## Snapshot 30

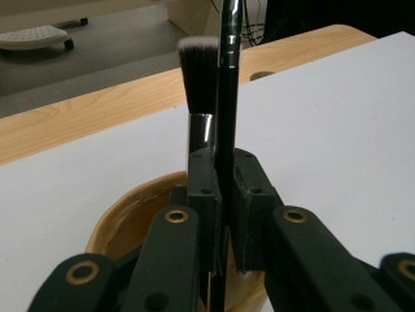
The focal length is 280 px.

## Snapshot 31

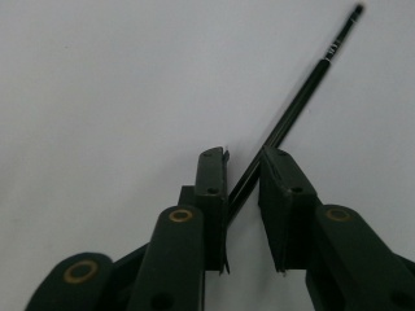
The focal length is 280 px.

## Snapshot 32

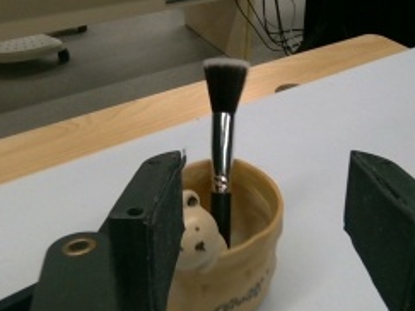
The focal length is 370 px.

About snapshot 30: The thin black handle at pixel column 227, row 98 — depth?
8.9 centimeters
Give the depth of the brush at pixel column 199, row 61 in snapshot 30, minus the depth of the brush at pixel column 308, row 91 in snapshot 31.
-2.4 centimeters
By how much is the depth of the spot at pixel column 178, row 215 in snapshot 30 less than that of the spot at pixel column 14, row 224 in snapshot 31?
3.9 centimeters
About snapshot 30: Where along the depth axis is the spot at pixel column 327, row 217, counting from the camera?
21.1 centimeters
